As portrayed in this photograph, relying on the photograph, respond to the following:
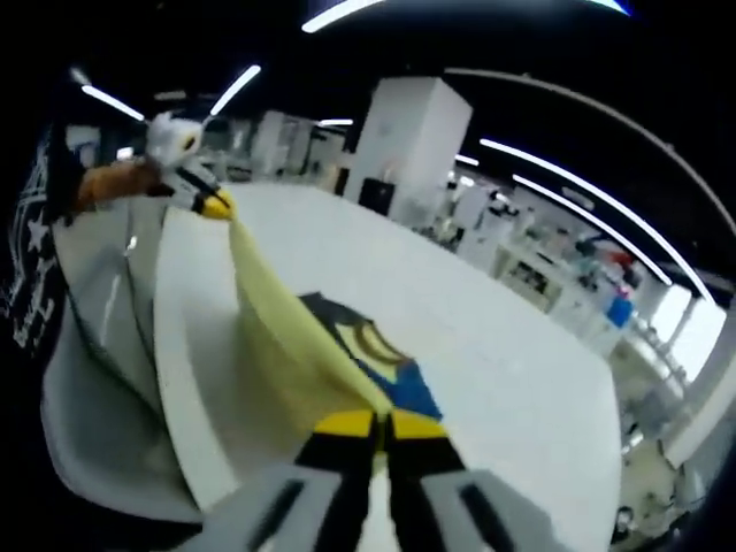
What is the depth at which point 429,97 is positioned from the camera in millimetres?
2150

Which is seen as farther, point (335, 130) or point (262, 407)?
point (335, 130)

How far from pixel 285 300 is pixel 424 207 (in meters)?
2.83

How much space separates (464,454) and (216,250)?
2.429 feet

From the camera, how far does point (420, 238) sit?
1.25m

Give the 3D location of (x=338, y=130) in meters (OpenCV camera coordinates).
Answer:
(-1.002, -4.461, 5.211)

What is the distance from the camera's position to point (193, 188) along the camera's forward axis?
0.790 feet

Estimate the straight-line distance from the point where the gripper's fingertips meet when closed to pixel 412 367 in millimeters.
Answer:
295

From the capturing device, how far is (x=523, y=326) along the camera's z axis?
2.351ft

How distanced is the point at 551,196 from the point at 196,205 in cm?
720.7

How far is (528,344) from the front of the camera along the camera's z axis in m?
0.62

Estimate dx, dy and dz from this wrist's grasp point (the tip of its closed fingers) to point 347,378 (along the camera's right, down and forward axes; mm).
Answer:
(-28, -9, 5)

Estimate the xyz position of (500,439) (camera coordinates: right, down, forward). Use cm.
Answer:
(20.8, 23.6, 31.4)

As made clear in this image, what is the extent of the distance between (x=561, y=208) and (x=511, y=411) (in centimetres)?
706.6

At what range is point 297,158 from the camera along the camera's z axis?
211.03 inches

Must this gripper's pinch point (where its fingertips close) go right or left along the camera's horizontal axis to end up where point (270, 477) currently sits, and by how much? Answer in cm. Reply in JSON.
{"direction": "left", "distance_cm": 4.1}

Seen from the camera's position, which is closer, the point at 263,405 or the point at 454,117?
the point at 263,405

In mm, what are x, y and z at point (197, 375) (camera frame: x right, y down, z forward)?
(-256, 110, 262)

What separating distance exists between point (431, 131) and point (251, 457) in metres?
3.39

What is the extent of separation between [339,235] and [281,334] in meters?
0.81

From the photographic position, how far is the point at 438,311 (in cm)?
62.5

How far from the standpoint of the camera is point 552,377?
1.642 ft

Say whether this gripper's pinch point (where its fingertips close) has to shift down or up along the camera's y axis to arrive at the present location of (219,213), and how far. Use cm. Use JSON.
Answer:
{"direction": "up", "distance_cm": 17.1}

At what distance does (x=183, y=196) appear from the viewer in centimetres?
22.1

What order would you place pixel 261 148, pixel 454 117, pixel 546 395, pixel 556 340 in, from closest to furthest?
pixel 546 395 → pixel 556 340 → pixel 454 117 → pixel 261 148

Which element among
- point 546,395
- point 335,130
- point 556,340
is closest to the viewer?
point 546,395

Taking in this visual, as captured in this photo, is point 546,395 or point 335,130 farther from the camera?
point 335,130
